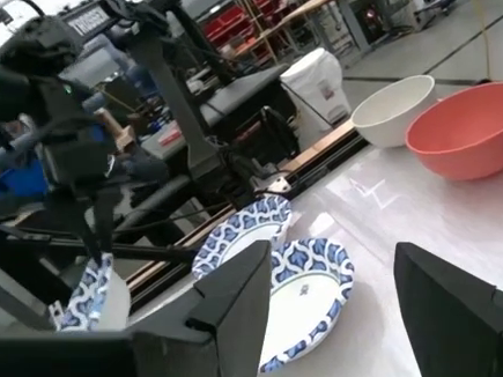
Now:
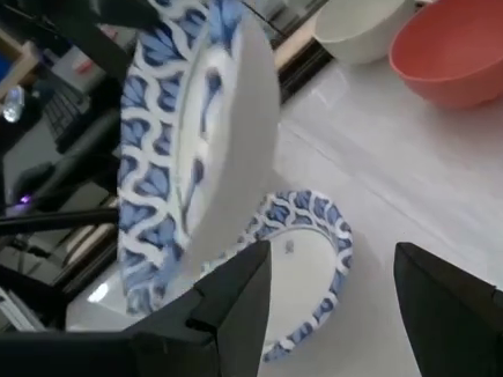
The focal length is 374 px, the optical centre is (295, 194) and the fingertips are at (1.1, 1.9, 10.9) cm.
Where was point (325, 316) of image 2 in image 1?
[319, 335]
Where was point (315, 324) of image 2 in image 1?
[309, 341]
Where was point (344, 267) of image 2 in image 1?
[342, 297]
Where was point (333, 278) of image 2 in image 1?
[332, 306]
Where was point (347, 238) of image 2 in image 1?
[349, 275]
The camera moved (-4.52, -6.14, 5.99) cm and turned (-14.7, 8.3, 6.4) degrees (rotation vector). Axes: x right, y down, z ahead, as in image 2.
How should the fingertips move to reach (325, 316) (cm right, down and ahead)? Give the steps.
Same point in image 1: (319, 335)
Lens distortion: small
With the camera's turn undone = (319, 335) rotated by (14.7, -8.3, -6.4) degrees = (274, 233)
Parallax in y = 233 - 316 = -83 px
Pixels from centre = 233 - 194 = 39 px
Depth = (focal length * move down - pixels from centre * move ahead) / parallax = (374 * (-6.14) - 39 * 5.99) / (-83) = (-2296.36 - 233.61) / (-83) = -2529.97 / (-83) = 30.5 cm
Right of the camera = (x - centre x) * depth / focal length = (325 - 295) * 30.5 / 374 = 2.4 cm
Down from the camera = (y - centre y) * depth / focal length = (316 - 194) * 30.5 / 374 = 9.9 cm
From the fingertips = (right, down, depth) - fingertips = (2.4, 9.9, 30.5) - (1.1, 1.9, 10.9) = (1.3, 8.0, 19.6) cm
Would the fingertips close on that exact spot? no
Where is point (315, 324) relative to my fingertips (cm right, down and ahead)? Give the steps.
Same point in image 1: (309, 341)
Lens distortion: small
With the camera's turn undone = (309, 341) rotated by (14.7, -8.3, -6.4) degrees = (265, 239)
Parallax in y = 239 - 324 = -85 px
Pixels from centre = 239 - 194 = 45 px
Depth = (focal length * move down - pixels from centre * move ahead) / parallax = (374 * (-6.14) - 45 * 5.99) / (-85) = (-2296.36 - 269.55) / (-85) = -2565.91 / (-85) = 30.2 cm
Right of the camera = (x - centre x) * depth / focal length = (315 - 295) * 30.2 / 374 = 1.6 cm
Down from the camera = (y - centre y) * depth / focal length = (324 - 194) * 30.2 / 374 = 10.5 cm
From the fingertips = (right, down, depth) - fingertips = (1.6, 10.5, 30.2) - (1.1, 1.9, 10.9) = (0.5, 8.6, 19.3) cm
Would the fingertips close on that exact spot? no
